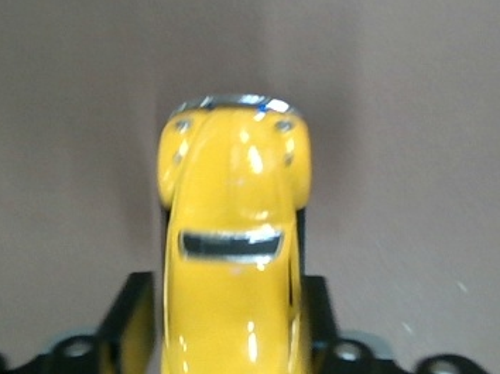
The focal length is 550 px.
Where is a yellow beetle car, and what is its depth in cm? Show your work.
Location: (232, 171)
Edge pixels: (165, 268), (301, 268)
Span in pixels = 301 - 165 = 136 px
True span ≈ 3.7 cm
Distance = focal length · true span / span in pixels = 550 · 3.7 / 136 = 15.0 cm
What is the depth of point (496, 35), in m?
0.177
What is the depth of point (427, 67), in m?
0.178
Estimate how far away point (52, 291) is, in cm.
18.1
